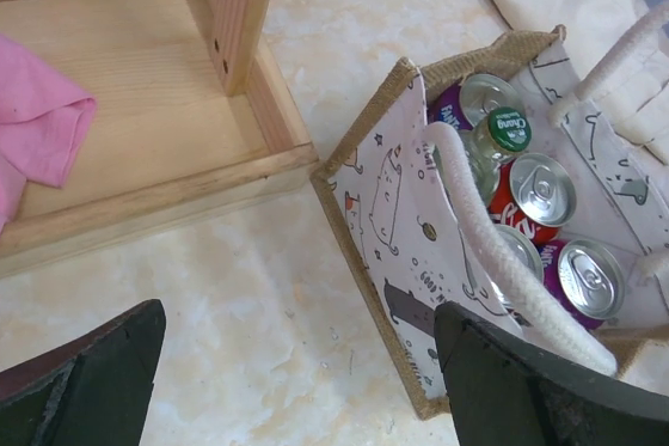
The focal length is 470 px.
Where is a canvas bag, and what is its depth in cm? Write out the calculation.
Location: (411, 258)
Edges: (360, 285), (635, 160)
Size in the image = √((635 − 360)² + (285 − 160)²) = 302 px
Real size ≈ 20.3 cm
Depth = focal length × real size / size in the image = 470 × 20.3 / 302 = 31.6 cm
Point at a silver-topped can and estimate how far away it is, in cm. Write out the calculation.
Location: (583, 274)
Edges: (551, 242), (617, 311)
Size in the image = √((617 − 551)² + (311 − 242)²) = 95 px
Real size ≈ 6.1 cm
Depth = focal length × real size / size in the image = 470 × 6.1 / 95 = 30.2 cm
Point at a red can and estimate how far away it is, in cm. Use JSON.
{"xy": [535, 196], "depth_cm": 30.7}
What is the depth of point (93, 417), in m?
0.101
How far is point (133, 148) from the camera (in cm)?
36.1
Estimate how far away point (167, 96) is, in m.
0.383
